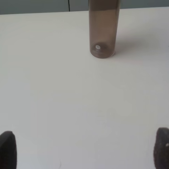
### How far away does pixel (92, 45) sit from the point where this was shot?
roughly 49 centimeters

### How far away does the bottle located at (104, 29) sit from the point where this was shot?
roughly 44 centimeters

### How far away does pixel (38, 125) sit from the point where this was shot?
roughly 39 centimeters

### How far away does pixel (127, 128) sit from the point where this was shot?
roughly 39 centimeters

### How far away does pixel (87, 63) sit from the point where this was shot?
roughly 49 centimeters

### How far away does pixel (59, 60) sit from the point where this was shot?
roughly 50 centimeters

